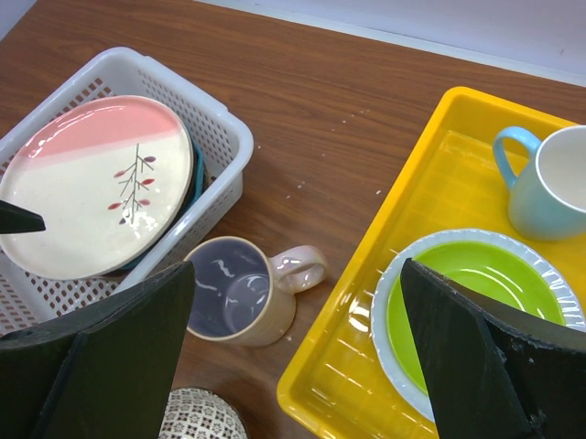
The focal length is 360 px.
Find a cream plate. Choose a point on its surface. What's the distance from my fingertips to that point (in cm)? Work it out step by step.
Where the fingertips would meet: pixel (296, 268), depth: about 14.9 cm
Cream plate: pixel (104, 173), depth: about 36.7 cm
Ahead = object depth - fingertip depth = 36.7 - 14.9 = 21.8 cm
Right of the fingertips: about -19.9 cm
Down from the fingertips: about -7.1 cm
Straight-line distance = sqrt(ahead^2 + right^2 + down^2) = sqrt(21.8^2 + (-19.9)^2 + (-7.1)^2) = 30.4 cm
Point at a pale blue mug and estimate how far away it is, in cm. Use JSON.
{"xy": [548, 192], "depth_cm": 28.7}
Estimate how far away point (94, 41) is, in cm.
61.0
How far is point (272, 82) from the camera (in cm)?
51.1
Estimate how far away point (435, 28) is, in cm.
49.2
